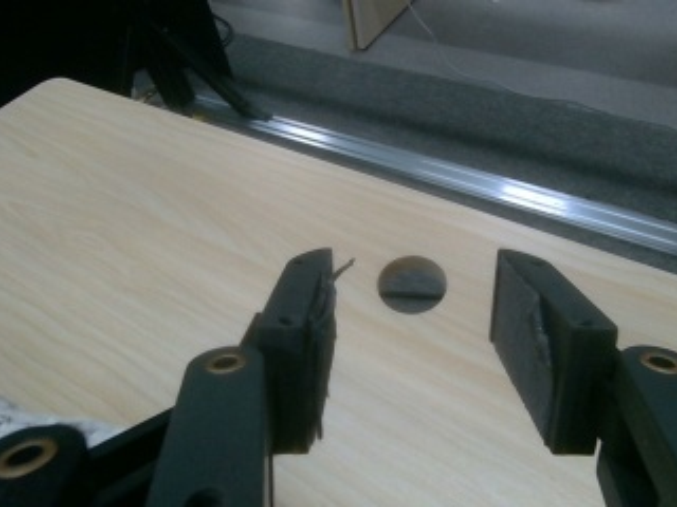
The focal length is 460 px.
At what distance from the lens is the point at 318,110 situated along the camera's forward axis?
5.016 ft

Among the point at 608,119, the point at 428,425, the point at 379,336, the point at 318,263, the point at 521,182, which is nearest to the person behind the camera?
the point at 318,263

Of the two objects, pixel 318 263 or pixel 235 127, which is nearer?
pixel 318 263

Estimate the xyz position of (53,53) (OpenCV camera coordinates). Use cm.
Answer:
(-74.7, -52.7, 126.0)

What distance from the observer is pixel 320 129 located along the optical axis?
1446 millimetres

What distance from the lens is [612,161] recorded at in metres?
1.195

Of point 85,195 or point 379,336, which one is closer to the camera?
point 379,336

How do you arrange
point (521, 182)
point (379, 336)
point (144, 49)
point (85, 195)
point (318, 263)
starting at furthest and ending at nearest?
point (144, 49)
point (521, 182)
point (85, 195)
point (379, 336)
point (318, 263)

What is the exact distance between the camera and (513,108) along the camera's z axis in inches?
54.45

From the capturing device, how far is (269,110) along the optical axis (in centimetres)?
156.9

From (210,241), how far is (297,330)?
1.106ft

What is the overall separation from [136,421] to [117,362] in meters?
0.050

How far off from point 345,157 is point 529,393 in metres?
1.330

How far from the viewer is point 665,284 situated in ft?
0.976

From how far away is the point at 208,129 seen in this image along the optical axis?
0.488 meters

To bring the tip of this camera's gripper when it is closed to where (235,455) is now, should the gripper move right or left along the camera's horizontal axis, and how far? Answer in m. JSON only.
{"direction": "left", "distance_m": 0.028}

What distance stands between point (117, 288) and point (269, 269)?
0.124 meters

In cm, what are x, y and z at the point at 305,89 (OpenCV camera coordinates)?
(-11.1, -57.0, 160.9)

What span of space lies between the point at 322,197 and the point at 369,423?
198 millimetres

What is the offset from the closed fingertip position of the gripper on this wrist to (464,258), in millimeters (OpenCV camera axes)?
(77, -3, 227)

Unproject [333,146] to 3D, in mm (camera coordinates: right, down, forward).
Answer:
(-14, -323, 1394)

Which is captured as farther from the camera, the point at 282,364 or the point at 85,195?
the point at 85,195

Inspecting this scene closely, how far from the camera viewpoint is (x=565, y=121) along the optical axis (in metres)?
1.313

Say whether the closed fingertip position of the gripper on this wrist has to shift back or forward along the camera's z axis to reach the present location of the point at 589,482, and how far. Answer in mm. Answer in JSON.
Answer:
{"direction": "forward", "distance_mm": 127}

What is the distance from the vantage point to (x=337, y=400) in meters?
0.292

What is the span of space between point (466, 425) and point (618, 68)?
5.195 feet

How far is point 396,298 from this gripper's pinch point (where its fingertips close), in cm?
22.2
